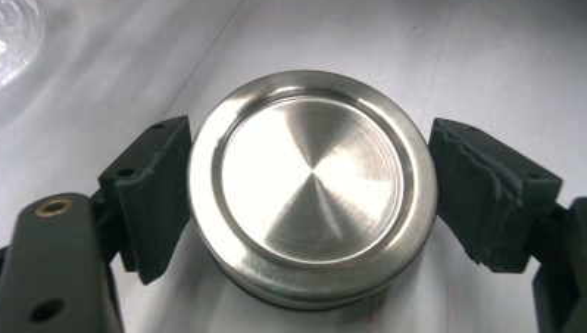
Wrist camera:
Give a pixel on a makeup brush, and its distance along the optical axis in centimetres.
There isn't a makeup brush in this view.
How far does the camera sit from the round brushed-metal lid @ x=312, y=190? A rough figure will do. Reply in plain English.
Roughly 8 centimeters from the viewpoint.
